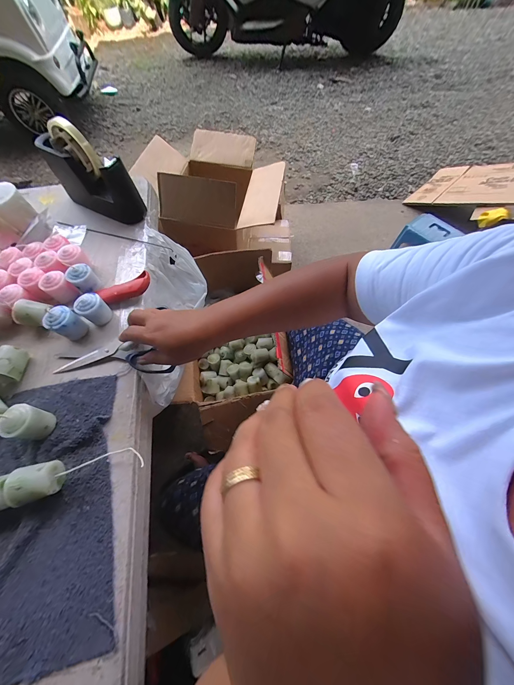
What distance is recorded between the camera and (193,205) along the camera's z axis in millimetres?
773

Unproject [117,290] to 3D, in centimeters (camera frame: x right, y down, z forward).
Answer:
(-22.2, -8.3, 40.2)

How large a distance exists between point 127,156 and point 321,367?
238.7cm

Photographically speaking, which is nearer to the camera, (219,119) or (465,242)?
(465,242)

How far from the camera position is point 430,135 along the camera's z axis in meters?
1.952

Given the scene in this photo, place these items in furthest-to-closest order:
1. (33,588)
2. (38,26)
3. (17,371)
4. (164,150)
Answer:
1. (38,26)
2. (164,150)
3. (17,371)
4. (33,588)

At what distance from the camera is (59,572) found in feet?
0.865

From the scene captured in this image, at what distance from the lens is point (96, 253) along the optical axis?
1.538 ft

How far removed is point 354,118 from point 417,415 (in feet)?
8.975

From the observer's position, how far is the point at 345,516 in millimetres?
65

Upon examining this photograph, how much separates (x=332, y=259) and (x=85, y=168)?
464 mm

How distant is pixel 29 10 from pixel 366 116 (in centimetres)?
237.3

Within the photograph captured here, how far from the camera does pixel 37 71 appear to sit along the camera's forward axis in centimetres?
168.4

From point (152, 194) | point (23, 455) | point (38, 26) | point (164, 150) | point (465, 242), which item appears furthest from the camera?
point (38, 26)

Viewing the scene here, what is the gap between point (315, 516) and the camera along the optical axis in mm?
67

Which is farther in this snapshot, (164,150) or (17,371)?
(164,150)

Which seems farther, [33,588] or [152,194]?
[152,194]

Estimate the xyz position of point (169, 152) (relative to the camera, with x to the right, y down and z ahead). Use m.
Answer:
(-0.325, -0.703, 0.937)

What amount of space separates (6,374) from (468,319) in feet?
1.727

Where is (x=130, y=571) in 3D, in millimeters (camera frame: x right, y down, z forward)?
(-135, 244, 270)

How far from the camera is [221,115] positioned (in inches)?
86.37

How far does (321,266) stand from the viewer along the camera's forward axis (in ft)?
1.092

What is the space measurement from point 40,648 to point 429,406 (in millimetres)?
411
